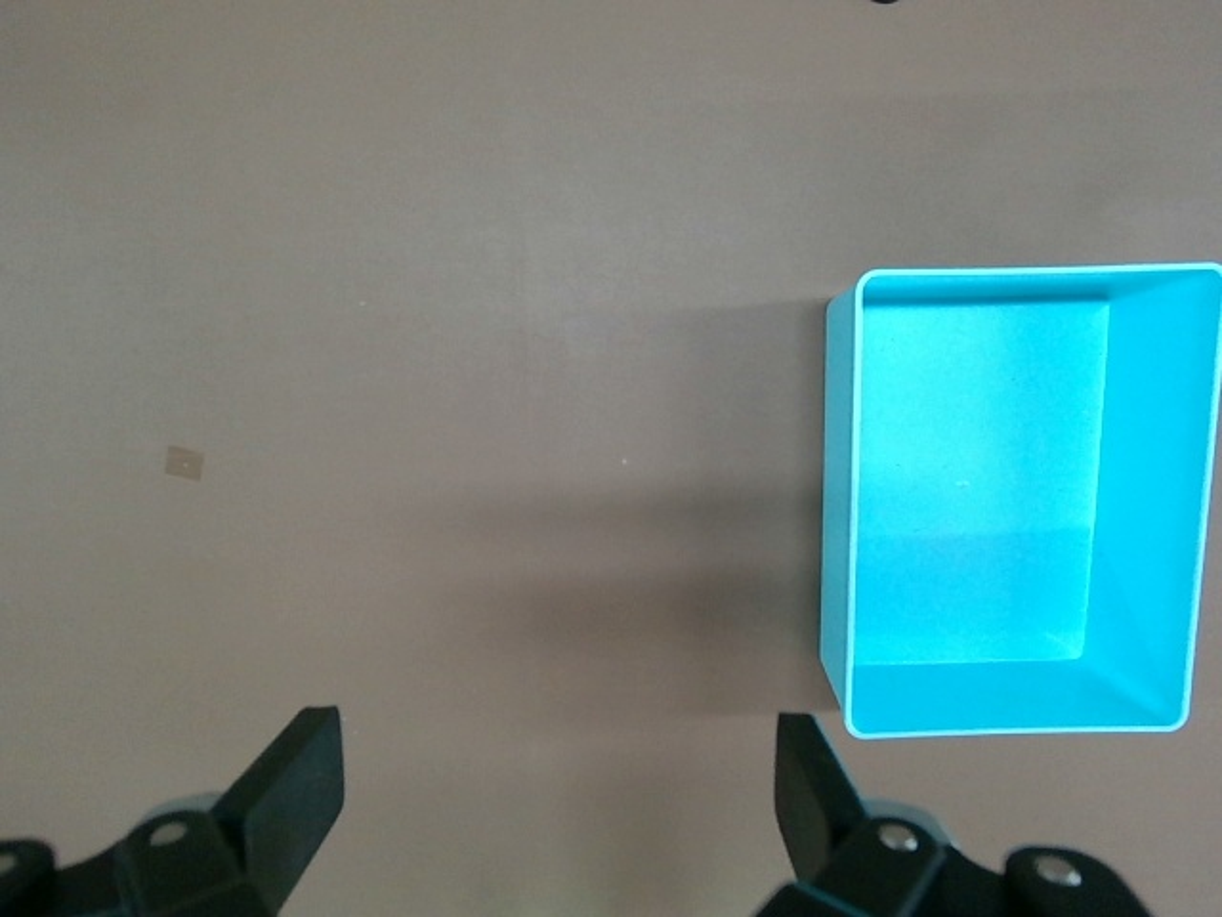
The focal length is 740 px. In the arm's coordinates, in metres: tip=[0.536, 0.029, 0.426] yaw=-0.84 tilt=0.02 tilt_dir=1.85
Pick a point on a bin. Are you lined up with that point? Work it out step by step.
Bin: at (835, 499)
Going straight down, the gripper lands at: (605, 478)
Error right in the image ≈ 0.172 m
Error up in the image ≈ -0.013 m
Image right, in the arm's axes = (cos(yaw), sin(yaw)) = (cos(-0.84), sin(-0.84)) = (0.667, -0.745)
Image up, in the arm's axes = (-sin(yaw), cos(yaw)) = (0.745, 0.667)
Move = error right × image right + error up × image up = 0.172 × (0.667, -0.745) + (-0.013) × (0.745, 0.667) = (0.105, -0.137) m
Goal = tip + move = (0.536, 0.029) + (0.105, -0.137) = (0.641, -0.108) m
Distance to move = √(0.105² + (-0.137)²) = 0.173 m
Lined up (within 0.02 m)? 0.173 ≥ 0.02, so no
